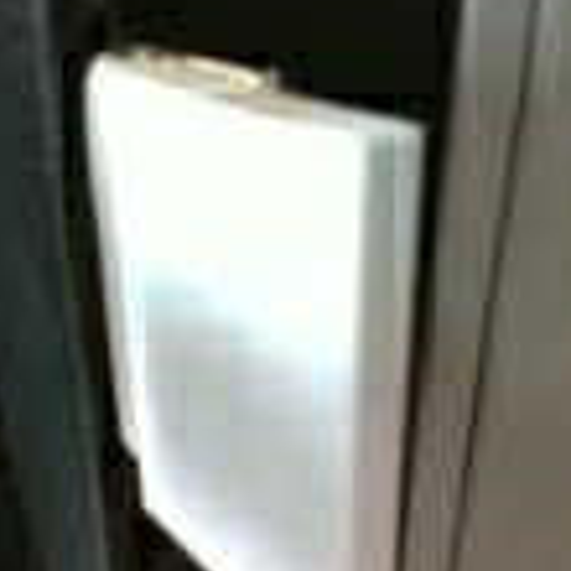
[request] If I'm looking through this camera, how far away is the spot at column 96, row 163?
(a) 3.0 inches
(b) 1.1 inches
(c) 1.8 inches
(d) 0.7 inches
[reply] a
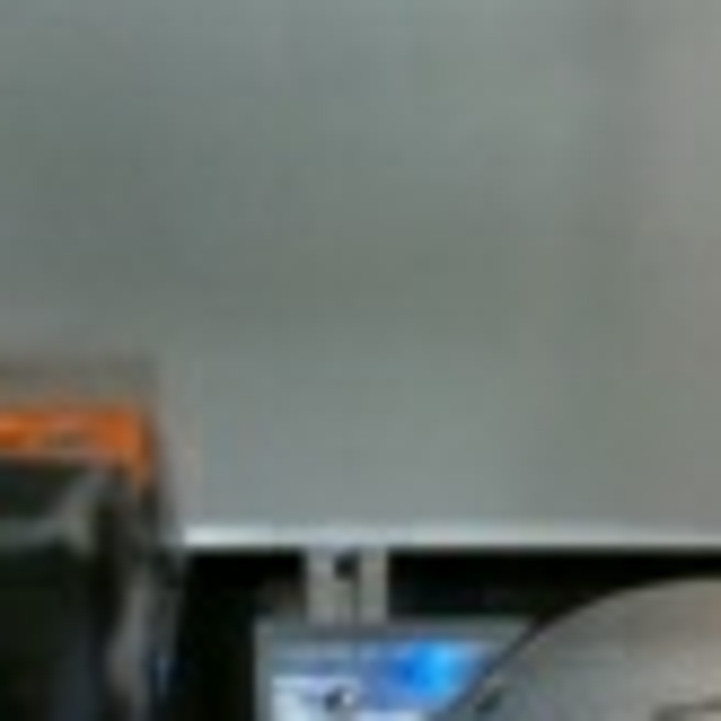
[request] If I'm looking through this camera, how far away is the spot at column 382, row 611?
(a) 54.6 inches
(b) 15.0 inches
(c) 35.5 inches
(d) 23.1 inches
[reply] b
